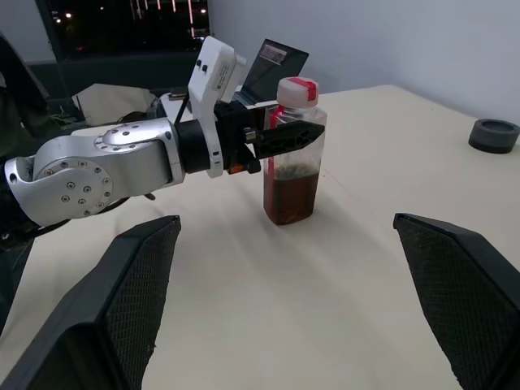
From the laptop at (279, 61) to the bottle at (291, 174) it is 795 millimetres.
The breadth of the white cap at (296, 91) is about 37 millimetres.
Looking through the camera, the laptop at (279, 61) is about 1021 millimetres away.
